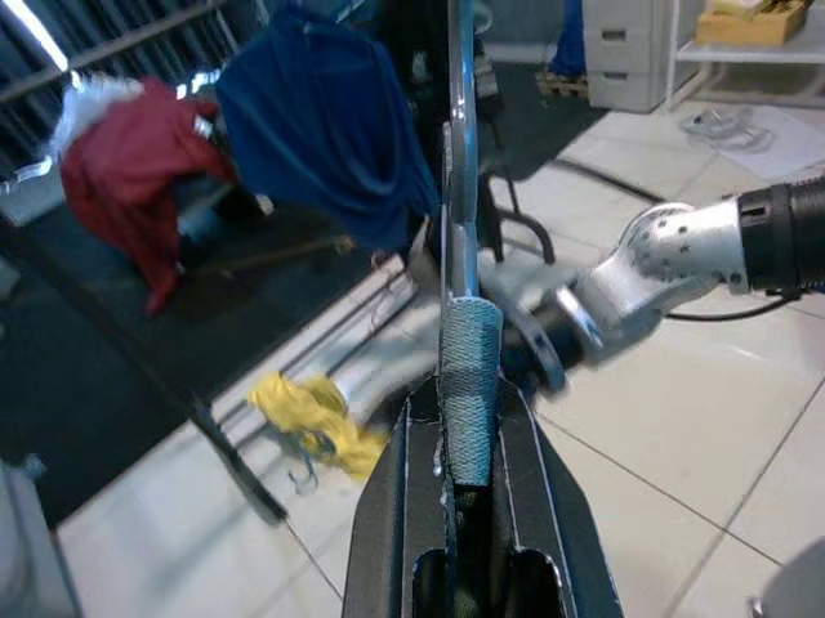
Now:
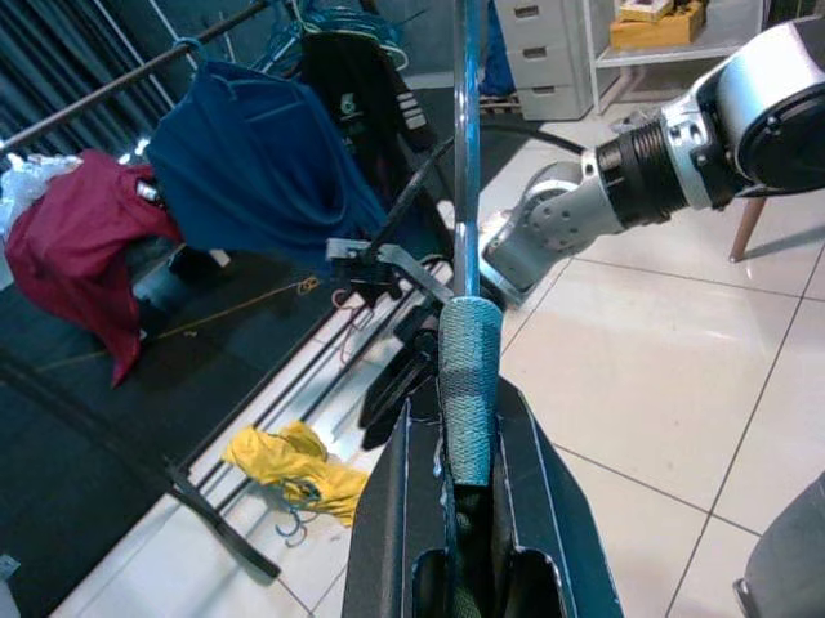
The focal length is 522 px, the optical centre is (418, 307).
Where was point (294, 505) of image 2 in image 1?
[309, 455]
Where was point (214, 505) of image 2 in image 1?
[233, 442]
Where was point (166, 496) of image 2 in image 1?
[189, 425]
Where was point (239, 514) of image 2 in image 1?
[255, 454]
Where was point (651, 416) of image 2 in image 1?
[676, 424]
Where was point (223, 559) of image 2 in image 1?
[234, 494]
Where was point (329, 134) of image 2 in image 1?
[394, 97]
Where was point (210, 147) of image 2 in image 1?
[277, 91]
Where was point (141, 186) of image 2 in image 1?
[198, 122]
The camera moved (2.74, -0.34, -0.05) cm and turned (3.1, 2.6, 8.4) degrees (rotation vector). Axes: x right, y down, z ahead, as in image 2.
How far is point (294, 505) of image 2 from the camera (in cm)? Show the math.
Match in image 1: (309, 455)
Lens distortion: small
With the camera's turn undone = (309, 455) rotated by (-3.1, -2.6, -8.4) degrees = (308, 504)
Parallax in x = 308 - 294 = 14 px
Pixels from centre = 308 - 418 = -110 px
Depth = (focal length * move right - pixels from centre * move ahead) / parallax = (522 * 2.74 - (-110) * (-0.05)) / 14 = (1430.28 - 5.5) / 14 = 1424.78 / 14 = 101.8 cm
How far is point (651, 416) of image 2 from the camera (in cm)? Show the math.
Match in image 1: (676, 424)
Lens distortion: small
With the camera's turn undone = (676, 424) rotated by (-3.1, -2.6, -8.4) degrees = (666, 414)
Parallax in x = 666 - 651 = 15 px
Pixels from centre = 666 - 418 = 248 px
Depth = (focal length * move right - pixels from centre * move ahead) / parallax = (522 * 2.74 - 248 * (-0.05)) / 15 = (1430.28 - (-12.4)) / 15 = 1442.68 / 15 = 96.2 cm
